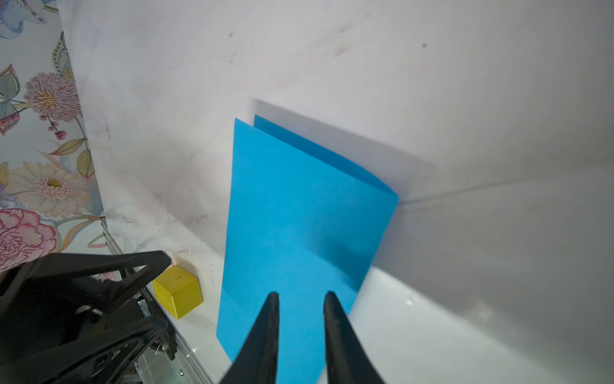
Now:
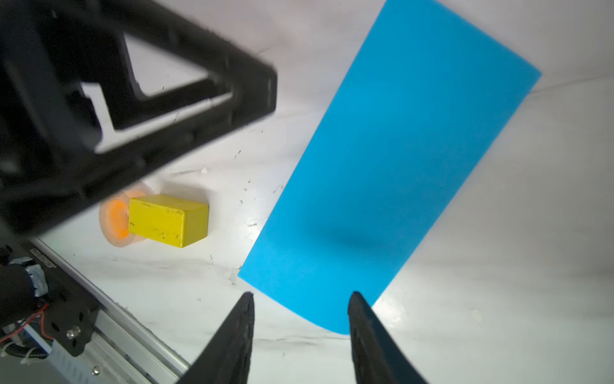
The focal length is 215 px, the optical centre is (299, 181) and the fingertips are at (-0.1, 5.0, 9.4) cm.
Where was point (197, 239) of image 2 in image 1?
[194, 307]
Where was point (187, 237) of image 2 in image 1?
[180, 311]
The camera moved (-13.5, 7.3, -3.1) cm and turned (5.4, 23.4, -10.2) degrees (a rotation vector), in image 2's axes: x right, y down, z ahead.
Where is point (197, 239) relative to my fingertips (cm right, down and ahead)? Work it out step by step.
In image 1: (194, 307)
Lens distortion: small
Without the rotation = (194, 307) rotated by (-5.4, -23.4, 10.2) degrees = (-9, 358)
Shift in x = -9 − 197 = -206 px
Pixels from centre = -9 − 299 = -308 px
Depth = (focal length × move right − pixels from centre × move ahead) / shift = (215 × (-13.5) − (-308) × (-3.1)) / (-206) = (-2902.5 − 954.8) / (-206) = -3857.3 / (-206) = 18.7 cm
Right of the camera ≈ -8.9 cm
Down from the camera ≈ 4.7 cm
From the fingertips = (right, down, depth) − fingertips = (-8.9, 4.7, 18.7) − (-0.1, 5.0, 9.4) = (-8.8, -0.3, 9.3) cm
Between the fingers? no
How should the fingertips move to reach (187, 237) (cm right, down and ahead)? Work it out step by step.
In image 1: (180, 311)
Lens distortion: small
Without the rotation = (180, 311) rotated by (-5.4, -23.4, 10.2) degrees = (-44, 368)
Shift in x = -44 − 187 = -231 px
Pixels from centre = -44 − 299 = -343 px
Depth = (focal length × move right − pixels from centre × move ahead) / shift = (215 × (-13.5) − (-343) × (-3.1)) / (-231) = (-2902.5 − 1063.3) / (-231) = -3965.8 / (-231) = 17.2 cm
Right of the camera ≈ -9.0 cm
Down from the camera ≈ 4.1 cm
From the fingertips = (right, down, depth) − fingertips = (-9.0, 4.1, 17.2) − (-0.1, 5.0, 9.4) = (-8.9, -0.9, 7.8) cm
Between the fingers? no
